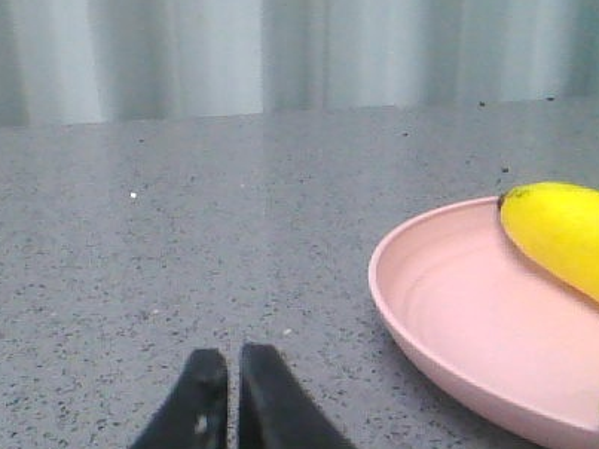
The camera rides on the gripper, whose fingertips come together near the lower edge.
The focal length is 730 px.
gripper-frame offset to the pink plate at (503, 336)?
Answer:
right by 114 mm; down by 75 mm; forward by 166 mm
